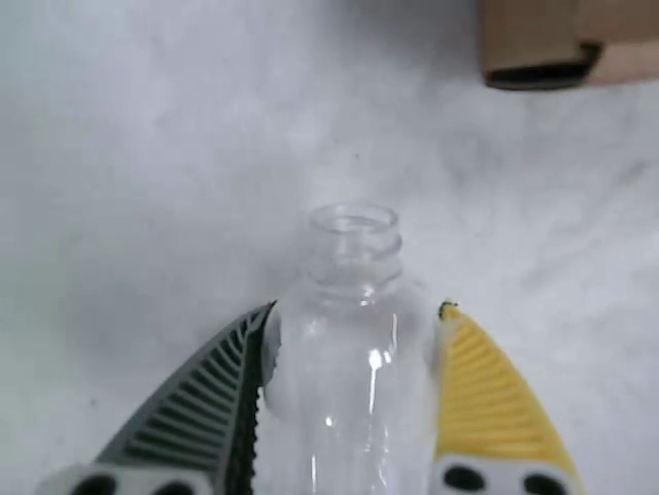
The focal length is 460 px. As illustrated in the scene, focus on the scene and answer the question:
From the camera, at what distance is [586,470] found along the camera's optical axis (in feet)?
0.512

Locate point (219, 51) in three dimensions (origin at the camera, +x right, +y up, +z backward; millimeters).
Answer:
(-29, 53, -125)

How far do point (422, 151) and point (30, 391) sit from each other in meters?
0.146

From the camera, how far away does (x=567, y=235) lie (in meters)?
0.135

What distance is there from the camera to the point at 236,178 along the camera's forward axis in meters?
0.133

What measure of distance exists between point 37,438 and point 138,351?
51mm

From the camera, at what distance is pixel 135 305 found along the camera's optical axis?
144mm

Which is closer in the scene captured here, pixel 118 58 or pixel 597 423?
pixel 118 58

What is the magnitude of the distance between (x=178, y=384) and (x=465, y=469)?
2.29 inches

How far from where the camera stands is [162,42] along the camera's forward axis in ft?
0.408

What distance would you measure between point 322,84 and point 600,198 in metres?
0.084

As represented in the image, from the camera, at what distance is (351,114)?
0.128 meters

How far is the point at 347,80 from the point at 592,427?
0.134m

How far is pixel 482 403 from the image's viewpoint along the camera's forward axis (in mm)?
93

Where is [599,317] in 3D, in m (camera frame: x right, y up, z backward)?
(0.082, -0.021, -0.141)

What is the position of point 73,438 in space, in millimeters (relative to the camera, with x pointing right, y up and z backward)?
(-86, -64, -157)

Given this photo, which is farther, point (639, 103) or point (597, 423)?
point (597, 423)

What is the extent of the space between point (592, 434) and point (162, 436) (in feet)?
0.450

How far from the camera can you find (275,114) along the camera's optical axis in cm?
12.8

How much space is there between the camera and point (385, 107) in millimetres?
127

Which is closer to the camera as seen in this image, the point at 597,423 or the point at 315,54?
the point at 315,54
